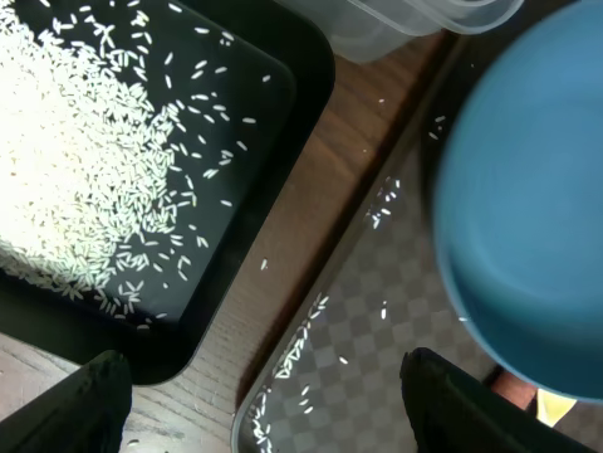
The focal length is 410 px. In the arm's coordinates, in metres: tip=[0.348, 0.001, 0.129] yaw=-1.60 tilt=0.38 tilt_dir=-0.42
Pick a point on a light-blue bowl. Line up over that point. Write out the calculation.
Light-blue bowl: at (549, 200)
Going straight down, the gripper lands at: (228, 272)
Offset right in the image ~ 0.190 m
Offset up in the image ~ 0.035 m
Image right, in the arm's axes = (cos(yaw), sin(yaw)) = (cos(-1.60), sin(-1.60)) = (-0.029, -1.000)
Image up, in the arm's axes = (-sin(yaw), cos(yaw)) = (1.000, -0.029)
Move = offset right * image right + offset up * image up = 0.190 * (-0.029, -1.000) + 0.035 * (1.000, -0.029) = (0.029, -0.191) m
New position = tip + move = (0.348, 0.001) + (0.029, -0.191) = (0.377, -0.190) m
Length of the move = sqrt(0.029**2 + (-0.191)**2) = 0.193 m
Lined up before moving (within 0.02 m)? 0.193 >= 0.02, so no
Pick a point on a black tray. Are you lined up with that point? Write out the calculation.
Black tray: at (280, 48)
Going straight down, the gripper lands at: (228, 272)
Offset right in the image ~ 0.028 m
Offset up in the image ~ 0.112 m
Image right, in the arm's axes = (cos(yaw), sin(yaw)) = (cos(-1.60), sin(-1.60)) = (-0.029, -1.000)
Image up, in the arm's axes = (-sin(yaw), cos(yaw)) = (1.000, -0.029)
Move = offset right * image right + offset up * image up = 0.028 * (-0.029, -1.000) + 0.112 * (1.000, -0.029) = (0.111, -0.031) m
New position = tip + move = (0.348, 0.001) + (0.111, -0.031) = (0.459, -0.030) m
Length of the move = sqrt(0.111**2 + (-0.031)**2) = 0.115 m
Lined up (within 0.02 m)? 0.115 >= 0.02, so no
